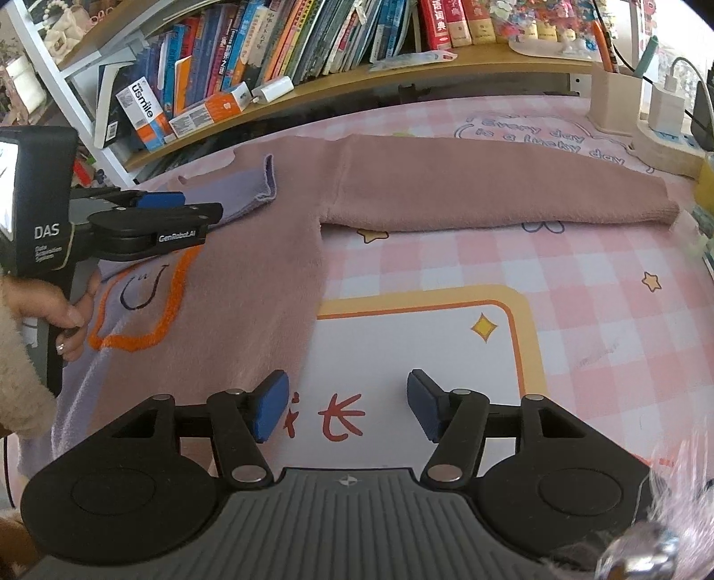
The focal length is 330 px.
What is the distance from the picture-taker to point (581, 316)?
158 mm

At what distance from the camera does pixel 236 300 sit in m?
0.23

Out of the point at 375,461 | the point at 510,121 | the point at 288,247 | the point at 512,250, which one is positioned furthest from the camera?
the point at 510,121

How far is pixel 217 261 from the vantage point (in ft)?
0.87

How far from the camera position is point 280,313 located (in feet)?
0.70

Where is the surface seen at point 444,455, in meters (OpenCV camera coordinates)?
(0.020, 0.032, 0.063)

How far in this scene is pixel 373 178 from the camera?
27.6 centimetres

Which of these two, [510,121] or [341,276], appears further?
[510,121]

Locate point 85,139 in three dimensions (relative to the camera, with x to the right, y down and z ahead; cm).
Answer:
(-51.5, -31.5, 44.3)

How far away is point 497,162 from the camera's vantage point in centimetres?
24.6

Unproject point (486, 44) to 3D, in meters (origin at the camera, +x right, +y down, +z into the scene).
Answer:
(0.212, -0.395, 0.371)

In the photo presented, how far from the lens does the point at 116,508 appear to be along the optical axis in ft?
0.13

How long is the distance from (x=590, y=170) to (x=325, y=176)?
23.9 centimetres

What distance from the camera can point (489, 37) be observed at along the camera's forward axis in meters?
0.37

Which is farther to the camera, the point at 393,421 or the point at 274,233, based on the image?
the point at 274,233

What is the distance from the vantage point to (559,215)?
0.20 metres

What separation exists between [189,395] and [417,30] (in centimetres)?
51.8

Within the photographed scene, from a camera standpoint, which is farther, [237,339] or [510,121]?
[510,121]

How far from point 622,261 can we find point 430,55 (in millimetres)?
360

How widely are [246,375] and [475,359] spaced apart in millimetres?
131

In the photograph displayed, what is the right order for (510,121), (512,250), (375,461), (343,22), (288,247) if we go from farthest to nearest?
(343,22)
(510,121)
(288,247)
(512,250)
(375,461)

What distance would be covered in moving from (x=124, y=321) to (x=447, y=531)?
1.060 feet

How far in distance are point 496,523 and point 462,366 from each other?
0.426 ft
